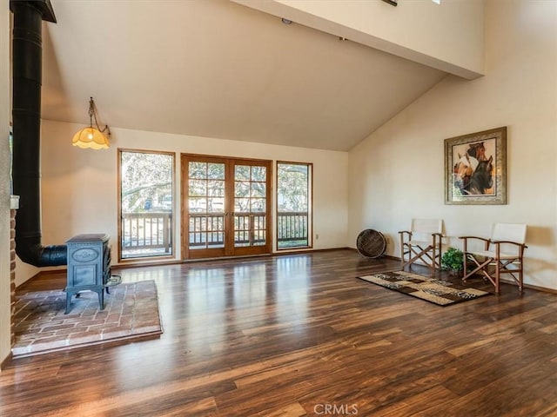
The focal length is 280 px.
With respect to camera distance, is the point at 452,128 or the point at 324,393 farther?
the point at 452,128

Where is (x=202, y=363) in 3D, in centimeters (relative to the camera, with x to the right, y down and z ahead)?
(-55, 113, 202)

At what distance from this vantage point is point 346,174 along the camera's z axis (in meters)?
7.33

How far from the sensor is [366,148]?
6.72 metres

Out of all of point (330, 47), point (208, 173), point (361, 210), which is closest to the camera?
point (330, 47)

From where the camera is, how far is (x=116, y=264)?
508cm

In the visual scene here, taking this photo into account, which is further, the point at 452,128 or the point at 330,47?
the point at 452,128

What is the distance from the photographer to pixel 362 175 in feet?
22.5

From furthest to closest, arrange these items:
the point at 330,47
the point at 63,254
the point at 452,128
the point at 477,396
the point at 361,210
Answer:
the point at 361,210 > the point at 452,128 > the point at 330,47 > the point at 63,254 > the point at 477,396

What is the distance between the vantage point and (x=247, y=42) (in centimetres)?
373

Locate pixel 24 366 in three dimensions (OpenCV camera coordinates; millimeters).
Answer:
(-1820, 1133, 1995)

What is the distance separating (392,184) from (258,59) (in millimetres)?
3804

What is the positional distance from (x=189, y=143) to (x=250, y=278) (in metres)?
3.01

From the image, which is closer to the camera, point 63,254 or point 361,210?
point 63,254

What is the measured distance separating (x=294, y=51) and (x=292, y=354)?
151 inches

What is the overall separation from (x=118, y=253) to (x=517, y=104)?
6.86 m

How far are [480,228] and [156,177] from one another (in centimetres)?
624

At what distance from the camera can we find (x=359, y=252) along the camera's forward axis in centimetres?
623

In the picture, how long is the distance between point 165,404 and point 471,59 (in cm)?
557

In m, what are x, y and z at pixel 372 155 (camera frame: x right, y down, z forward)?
(2.21, -1.25, 6.58)

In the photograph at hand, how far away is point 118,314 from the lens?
283 cm

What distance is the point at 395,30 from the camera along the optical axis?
11.2ft

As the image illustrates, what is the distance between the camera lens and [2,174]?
2.02m
